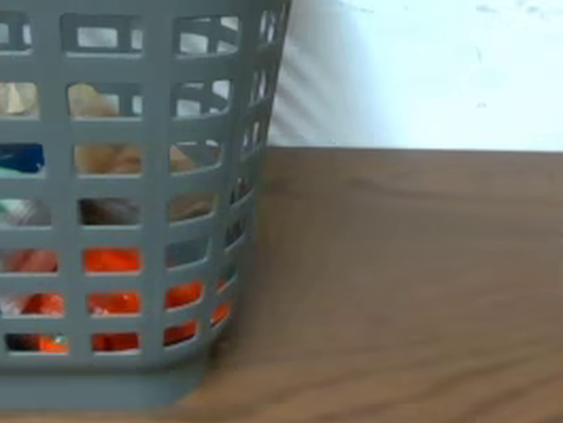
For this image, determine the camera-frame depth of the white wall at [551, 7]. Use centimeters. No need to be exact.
Around 61 cm.
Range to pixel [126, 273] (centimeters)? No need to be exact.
It's roughly 28 cm from the lens.
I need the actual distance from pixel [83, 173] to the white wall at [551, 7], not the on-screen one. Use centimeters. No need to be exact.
Just about 50 cm.
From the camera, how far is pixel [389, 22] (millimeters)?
598 mm or so.
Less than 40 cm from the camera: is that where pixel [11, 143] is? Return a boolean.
True
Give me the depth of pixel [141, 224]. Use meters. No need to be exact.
About 0.26 m.
